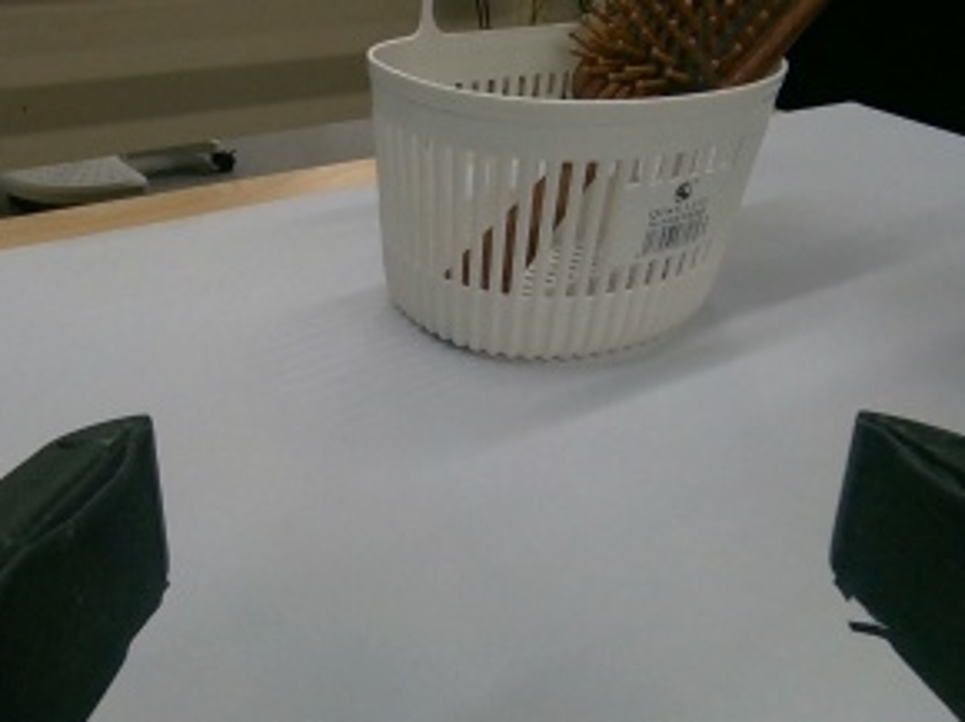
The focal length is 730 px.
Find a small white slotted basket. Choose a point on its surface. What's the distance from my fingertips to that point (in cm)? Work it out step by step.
Where the fingertips would meet: at (481, 447), depth ~ 11.4 cm
Small white slotted basket: at (557, 201), depth ~ 24.4 cm
Ahead = object depth - fingertip depth = 24.4 - 11.4 = 13.0 cm
Right of the fingertips ~ 3.7 cm
Down from the fingertips ~ -7.4 cm
Distance = sqrt(ahead**2 + right**2 + down**2) = sqrt(13.0**2 + 3.7**2 + (-7.4)**2) = 15.4 cm
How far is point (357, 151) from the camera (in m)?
2.211
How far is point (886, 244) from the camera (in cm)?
37.5
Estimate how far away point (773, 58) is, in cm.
26.8
